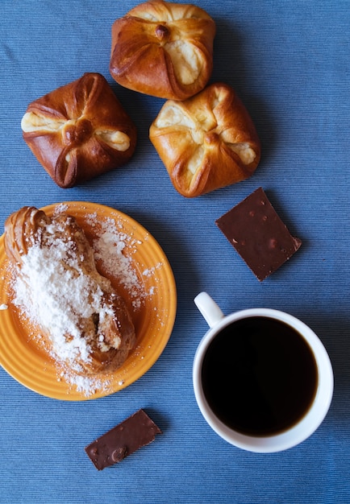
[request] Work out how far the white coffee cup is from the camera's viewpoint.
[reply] Roughly 45.6cm.
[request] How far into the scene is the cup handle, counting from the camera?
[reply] 44.6cm or so.
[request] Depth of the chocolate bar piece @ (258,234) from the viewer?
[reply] Depth: 49.2cm.
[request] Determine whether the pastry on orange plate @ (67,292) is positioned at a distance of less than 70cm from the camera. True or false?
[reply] true
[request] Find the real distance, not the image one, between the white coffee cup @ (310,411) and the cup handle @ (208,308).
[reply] About 9.4cm apart.
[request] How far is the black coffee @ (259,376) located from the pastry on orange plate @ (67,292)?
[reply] They're about 13.4cm apart.
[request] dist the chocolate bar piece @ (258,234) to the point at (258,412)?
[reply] The distance is about 12.0cm.
